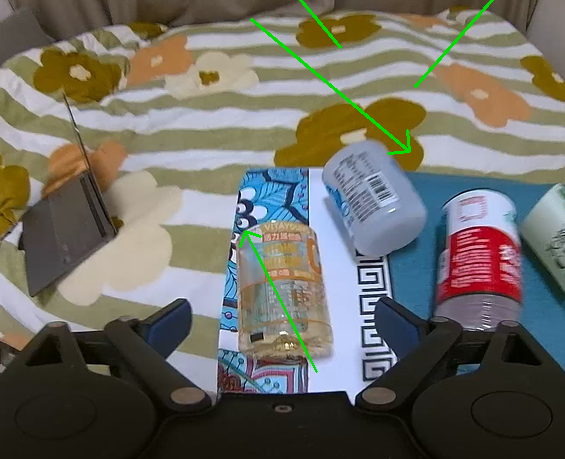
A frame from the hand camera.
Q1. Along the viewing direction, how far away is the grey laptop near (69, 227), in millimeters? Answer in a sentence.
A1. The grey laptop near (69, 227) sits about 521 millimetres away.

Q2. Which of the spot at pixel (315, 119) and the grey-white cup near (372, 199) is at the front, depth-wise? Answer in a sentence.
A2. The grey-white cup near (372, 199) is closer.

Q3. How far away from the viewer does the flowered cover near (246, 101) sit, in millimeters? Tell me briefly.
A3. 645 millimetres from the camera.

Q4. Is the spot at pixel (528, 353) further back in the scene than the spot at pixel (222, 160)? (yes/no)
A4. no

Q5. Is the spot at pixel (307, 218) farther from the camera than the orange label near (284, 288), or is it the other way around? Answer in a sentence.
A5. My answer is the spot at pixel (307, 218).

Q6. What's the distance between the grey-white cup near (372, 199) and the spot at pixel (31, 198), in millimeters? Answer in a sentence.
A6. My estimate is 750 millimetres.

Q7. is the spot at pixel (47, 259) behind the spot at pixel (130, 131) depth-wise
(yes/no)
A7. no

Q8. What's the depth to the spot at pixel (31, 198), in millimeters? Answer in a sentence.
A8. It's 585 millimetres away.

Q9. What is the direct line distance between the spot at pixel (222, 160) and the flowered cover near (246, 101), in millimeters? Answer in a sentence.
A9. I get 172 millimetres.

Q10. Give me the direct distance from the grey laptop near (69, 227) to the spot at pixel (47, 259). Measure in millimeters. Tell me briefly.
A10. Just about 76 millimetres.

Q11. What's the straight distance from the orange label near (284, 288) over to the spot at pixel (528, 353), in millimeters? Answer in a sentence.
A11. I get 127 millimetres.

